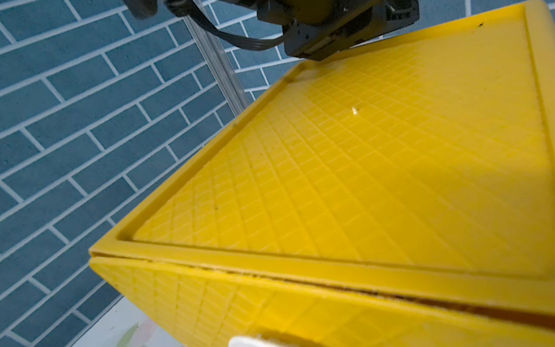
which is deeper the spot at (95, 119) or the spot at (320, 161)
spot at (95, 119)
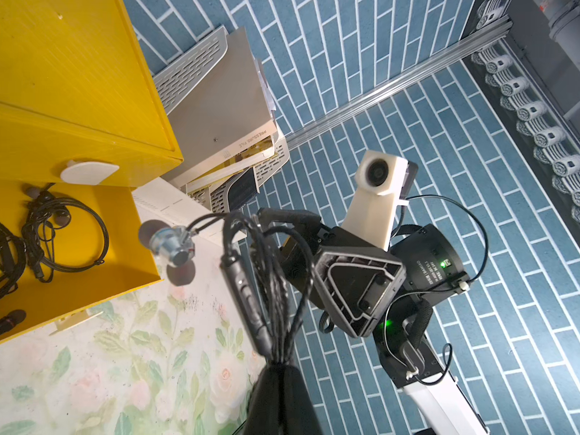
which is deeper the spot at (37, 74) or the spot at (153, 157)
spot at (153, 157)
